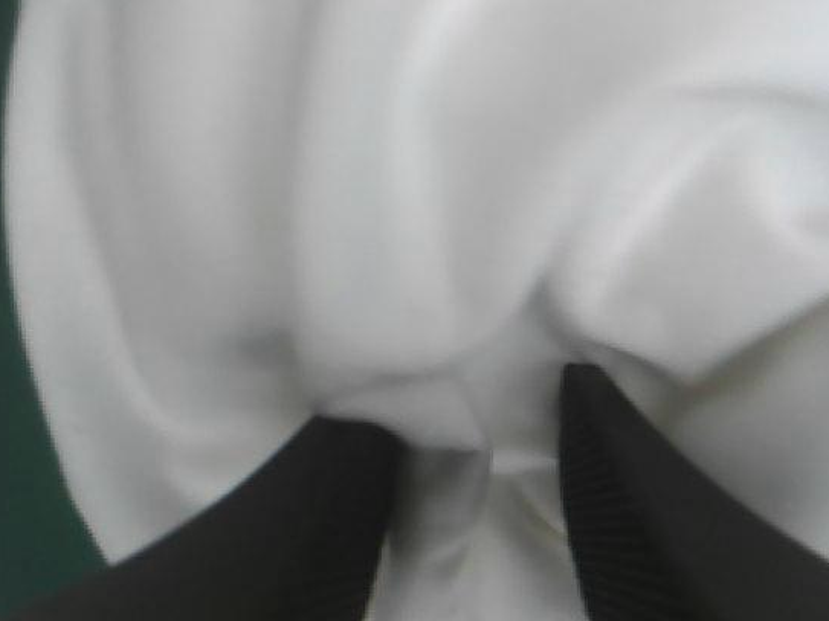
Centering the claw on the T-shirt near (474, 118) means moving it 0.1 cm left and 4.8 cm up.
